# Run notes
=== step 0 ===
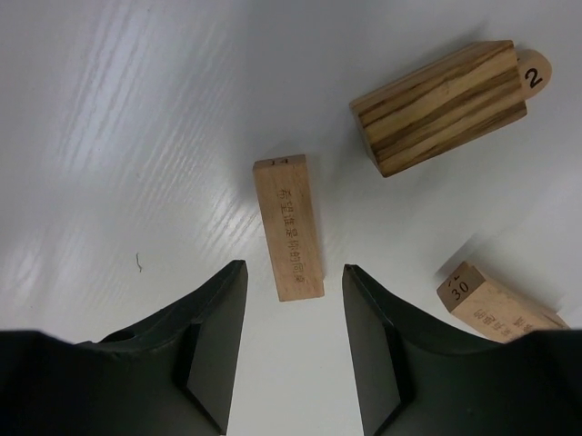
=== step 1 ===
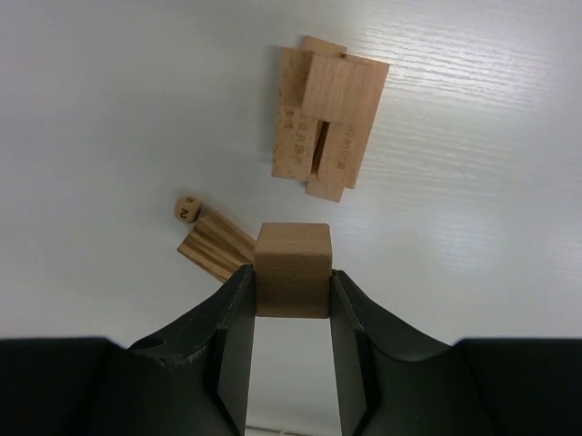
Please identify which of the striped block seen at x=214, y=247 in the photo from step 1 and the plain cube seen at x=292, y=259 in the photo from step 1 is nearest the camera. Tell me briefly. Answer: Pretty sure it's the plain cube.
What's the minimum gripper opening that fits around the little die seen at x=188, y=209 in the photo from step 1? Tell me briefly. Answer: It's about 0.7 inches across.
